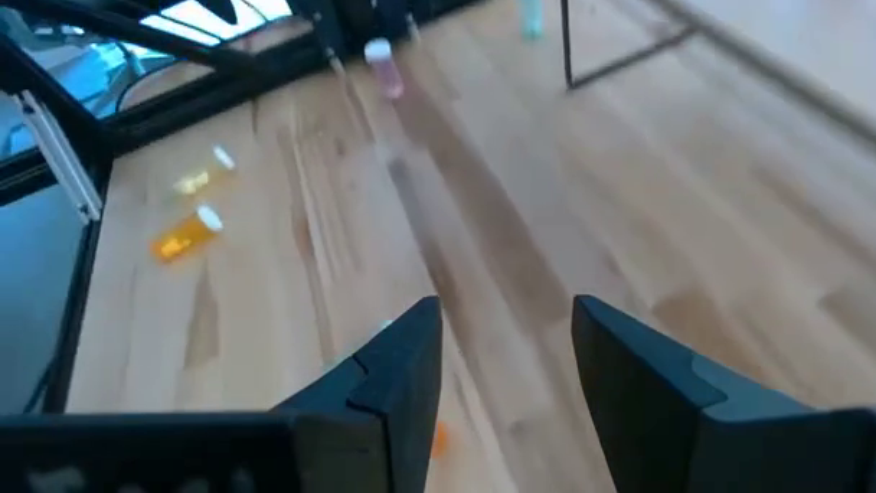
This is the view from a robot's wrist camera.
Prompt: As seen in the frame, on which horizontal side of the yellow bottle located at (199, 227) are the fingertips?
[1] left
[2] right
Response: [2]

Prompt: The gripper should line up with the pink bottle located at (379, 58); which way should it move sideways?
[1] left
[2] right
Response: [1]

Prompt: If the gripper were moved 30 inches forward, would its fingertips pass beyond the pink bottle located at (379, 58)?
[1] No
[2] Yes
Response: [2]

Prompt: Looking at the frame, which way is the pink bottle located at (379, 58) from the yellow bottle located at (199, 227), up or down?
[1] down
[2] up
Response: [2]

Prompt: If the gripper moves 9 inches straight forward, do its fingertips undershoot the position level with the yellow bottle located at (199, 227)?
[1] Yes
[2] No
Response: [1]

